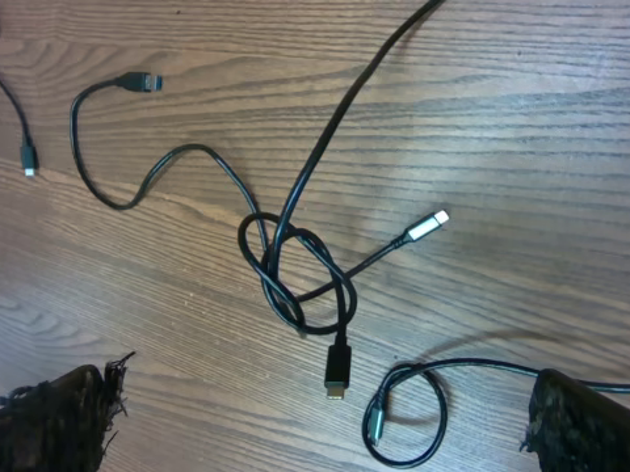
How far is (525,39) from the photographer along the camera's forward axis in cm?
24.6

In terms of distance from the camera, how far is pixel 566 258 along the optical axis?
0.253 metres

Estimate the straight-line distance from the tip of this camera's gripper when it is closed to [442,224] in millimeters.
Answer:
208

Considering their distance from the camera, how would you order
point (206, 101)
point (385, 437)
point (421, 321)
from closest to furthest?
point (421, 321)
point (385, 437)
point (206, 101)

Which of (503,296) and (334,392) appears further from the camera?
(503,296)

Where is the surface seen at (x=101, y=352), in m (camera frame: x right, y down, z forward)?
(-0.219, 0.120, 0.442)

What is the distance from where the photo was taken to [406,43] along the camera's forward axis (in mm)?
275

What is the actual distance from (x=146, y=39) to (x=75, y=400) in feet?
1.172

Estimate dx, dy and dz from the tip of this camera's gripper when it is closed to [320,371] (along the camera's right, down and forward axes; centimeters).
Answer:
(0.3, 7.3, 24.2)

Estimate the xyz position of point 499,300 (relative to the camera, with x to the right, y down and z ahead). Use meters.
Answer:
(0.120, 0.042, 0.273)

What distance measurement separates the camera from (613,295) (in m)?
0.246

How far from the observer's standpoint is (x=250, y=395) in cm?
36.9

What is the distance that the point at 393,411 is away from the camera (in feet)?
1.034

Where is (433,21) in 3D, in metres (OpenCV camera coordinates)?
(0.075, -0.136, 0.266)

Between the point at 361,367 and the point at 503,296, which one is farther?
the point at 361,367

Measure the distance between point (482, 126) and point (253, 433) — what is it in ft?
1.016

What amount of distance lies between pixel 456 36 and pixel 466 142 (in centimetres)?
6.6

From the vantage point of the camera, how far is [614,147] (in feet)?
0.771

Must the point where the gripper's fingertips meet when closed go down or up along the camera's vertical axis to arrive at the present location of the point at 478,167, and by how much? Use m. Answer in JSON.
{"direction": "up", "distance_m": 0.078}

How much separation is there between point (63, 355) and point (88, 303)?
0.081 meters

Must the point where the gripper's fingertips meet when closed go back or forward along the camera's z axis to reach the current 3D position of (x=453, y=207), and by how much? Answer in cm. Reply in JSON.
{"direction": "forward", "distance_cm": 18.2}

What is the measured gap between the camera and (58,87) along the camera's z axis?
0.415 m

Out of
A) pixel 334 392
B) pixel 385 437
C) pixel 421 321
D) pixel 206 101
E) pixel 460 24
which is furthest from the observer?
pixel 206 101

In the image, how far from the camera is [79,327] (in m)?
0.451

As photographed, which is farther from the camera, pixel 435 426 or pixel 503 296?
pixel 435 426

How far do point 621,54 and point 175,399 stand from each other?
0.435 meters

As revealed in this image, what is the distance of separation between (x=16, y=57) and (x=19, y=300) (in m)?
0.263
